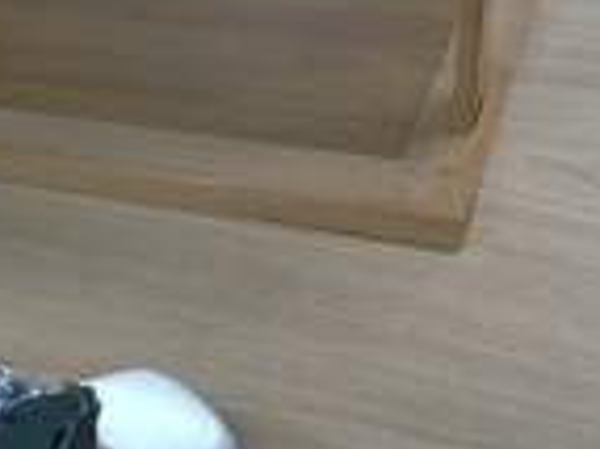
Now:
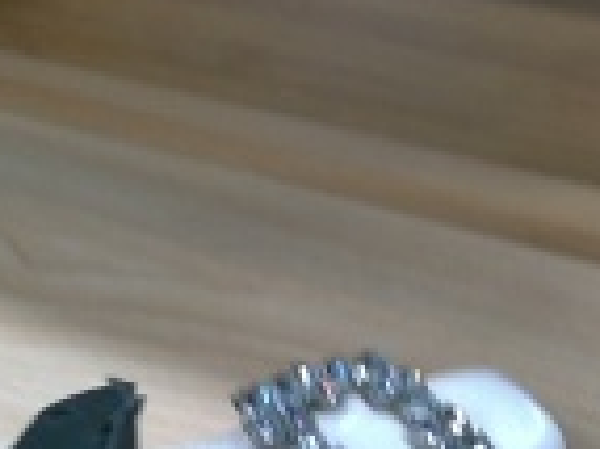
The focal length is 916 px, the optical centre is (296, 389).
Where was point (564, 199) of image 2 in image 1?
[296, 167]
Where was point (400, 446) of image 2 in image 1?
out of view
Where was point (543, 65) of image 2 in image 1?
[293, 28]
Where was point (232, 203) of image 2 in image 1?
out of view
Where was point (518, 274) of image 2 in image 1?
[246, 255]
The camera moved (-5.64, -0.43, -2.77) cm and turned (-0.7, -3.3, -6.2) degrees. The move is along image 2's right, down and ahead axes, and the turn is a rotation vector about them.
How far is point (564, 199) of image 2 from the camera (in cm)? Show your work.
Same point in image 1: (296, 167)
Lens distortion: small
Without the rotation = (296, 167) rotated by (0.7, 3.3, 6.2) degrees = (374, 159)
Disparity in x = 374 - 564 = -190 px
Pixels from centre = 374 - 296 = 78 px
Depth = (focal length · move right - pixels from centre · move ahead) / disparity = (916 · (-5.64) - 78 · (-2.77)) / (-190) = (-5166.24 - (-216.06)) / (-190) = -4950.18 / (-190) = 26.1 cm
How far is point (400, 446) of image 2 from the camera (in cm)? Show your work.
Same point in image 1: out of view, so can't triangulate
Depth by eye ≈ 16.3 cm
